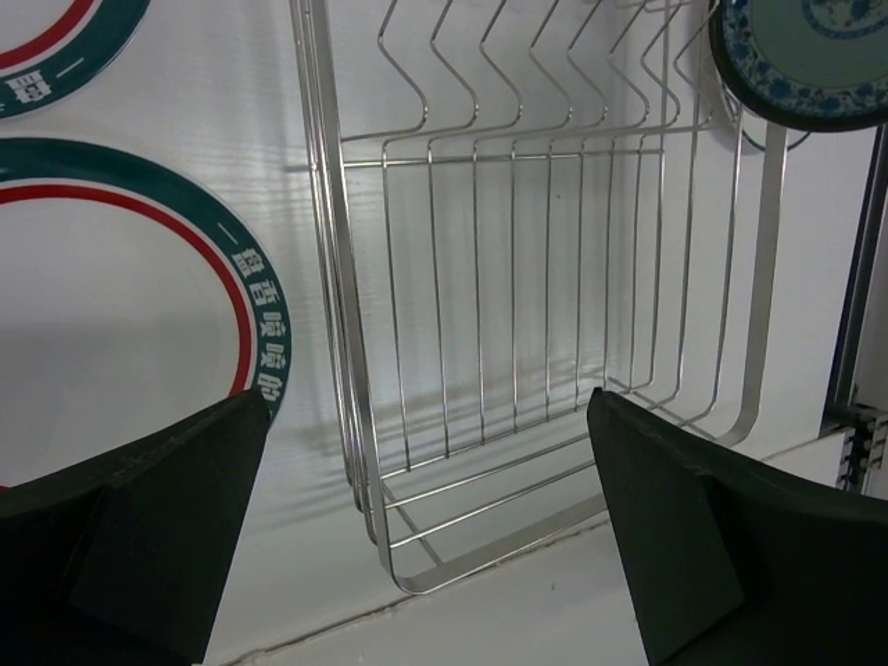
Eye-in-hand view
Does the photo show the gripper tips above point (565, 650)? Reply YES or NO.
YES.

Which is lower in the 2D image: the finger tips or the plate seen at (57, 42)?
The finger tips are lower in the 2D image.

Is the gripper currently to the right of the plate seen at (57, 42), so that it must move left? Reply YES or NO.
YES

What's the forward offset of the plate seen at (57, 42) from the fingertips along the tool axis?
Estimated 0.17 metres.

